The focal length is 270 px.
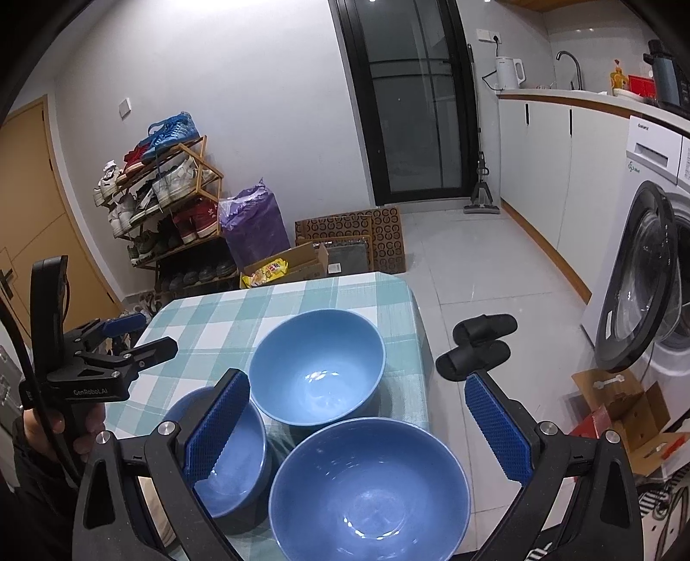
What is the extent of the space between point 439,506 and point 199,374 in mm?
440

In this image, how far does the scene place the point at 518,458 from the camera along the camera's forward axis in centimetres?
6.1

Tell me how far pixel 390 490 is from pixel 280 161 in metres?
1.191

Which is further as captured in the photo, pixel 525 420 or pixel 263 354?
pixel 263 354

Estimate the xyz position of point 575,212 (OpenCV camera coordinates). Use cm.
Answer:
(97.6, -38.5, 83.4)

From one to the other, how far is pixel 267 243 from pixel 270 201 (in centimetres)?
17.8

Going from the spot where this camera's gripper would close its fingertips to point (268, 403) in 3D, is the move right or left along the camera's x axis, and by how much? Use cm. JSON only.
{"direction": "left", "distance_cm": 10.3}

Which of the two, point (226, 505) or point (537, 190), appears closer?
point (226, 505)

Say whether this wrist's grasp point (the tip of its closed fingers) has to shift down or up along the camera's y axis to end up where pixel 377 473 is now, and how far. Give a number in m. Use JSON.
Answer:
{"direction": "down", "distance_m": 0.147}

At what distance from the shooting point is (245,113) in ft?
2.813

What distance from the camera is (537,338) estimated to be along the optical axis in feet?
2.721

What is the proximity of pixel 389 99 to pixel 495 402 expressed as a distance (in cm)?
180.8

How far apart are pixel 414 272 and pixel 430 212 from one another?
2.439 feet

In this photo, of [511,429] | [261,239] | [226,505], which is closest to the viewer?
[511,429]

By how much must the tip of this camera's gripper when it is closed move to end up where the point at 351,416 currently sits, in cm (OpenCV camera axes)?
(-0.7, 8.3, 11.9)

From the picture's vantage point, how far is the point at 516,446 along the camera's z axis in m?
0.064

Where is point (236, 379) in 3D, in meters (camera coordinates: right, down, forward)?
(-0.050, 0.033, 0.097)

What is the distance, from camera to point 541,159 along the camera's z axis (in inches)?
39.02

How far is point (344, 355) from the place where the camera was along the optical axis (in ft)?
1.193

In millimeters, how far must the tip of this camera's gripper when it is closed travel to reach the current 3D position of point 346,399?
225

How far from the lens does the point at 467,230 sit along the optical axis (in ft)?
4.998

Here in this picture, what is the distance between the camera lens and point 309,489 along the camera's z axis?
0.687 feet

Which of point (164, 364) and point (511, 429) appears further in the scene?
point (164, 364)

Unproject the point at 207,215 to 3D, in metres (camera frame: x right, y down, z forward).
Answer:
(-0.640, -0.355, 0.954)

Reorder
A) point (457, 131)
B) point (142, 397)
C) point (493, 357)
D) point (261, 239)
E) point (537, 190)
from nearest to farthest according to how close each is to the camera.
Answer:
point (142, 397)
point (493, 357)
point (261, 239)
point (537, 190)
point (457, 131)

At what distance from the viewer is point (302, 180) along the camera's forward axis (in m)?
1.083

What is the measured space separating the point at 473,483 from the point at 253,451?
59.0cm
